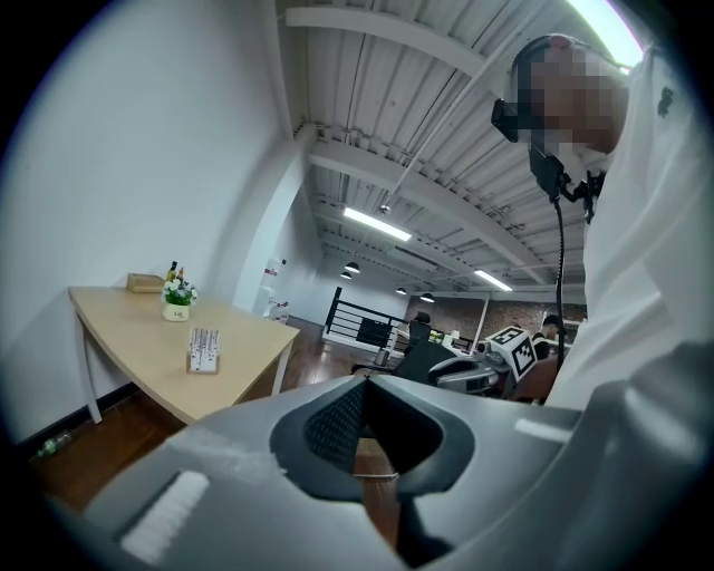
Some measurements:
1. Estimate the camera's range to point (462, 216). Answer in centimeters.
202.0
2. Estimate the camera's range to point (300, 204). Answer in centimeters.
266.5
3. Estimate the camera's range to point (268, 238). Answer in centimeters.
161.5
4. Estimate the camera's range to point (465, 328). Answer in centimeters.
418.0
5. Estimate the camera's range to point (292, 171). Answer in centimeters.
152.9
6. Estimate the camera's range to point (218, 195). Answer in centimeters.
96.9
